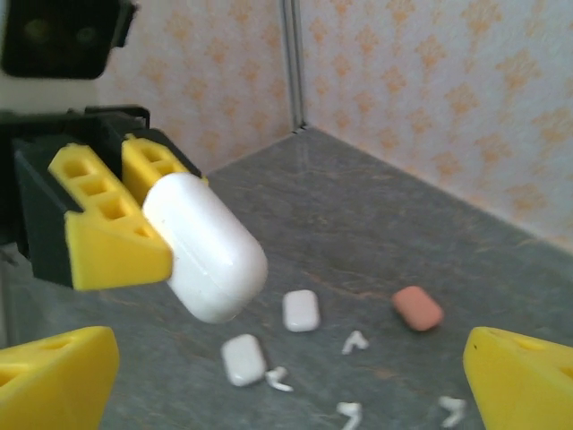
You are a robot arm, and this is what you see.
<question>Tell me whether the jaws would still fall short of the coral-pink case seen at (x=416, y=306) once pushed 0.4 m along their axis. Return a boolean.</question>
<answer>False</answer>
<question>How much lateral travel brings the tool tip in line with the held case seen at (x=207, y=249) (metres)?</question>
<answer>Left by 0.03 m</answer>
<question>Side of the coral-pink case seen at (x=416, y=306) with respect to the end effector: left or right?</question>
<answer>Right</answer>
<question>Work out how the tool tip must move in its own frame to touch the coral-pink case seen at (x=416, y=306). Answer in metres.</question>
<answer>Right by 0.16 m; down by 0.23 m; forward by 0.28 m</answer>
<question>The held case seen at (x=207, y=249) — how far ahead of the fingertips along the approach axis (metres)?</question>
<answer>0.04 m</answer>
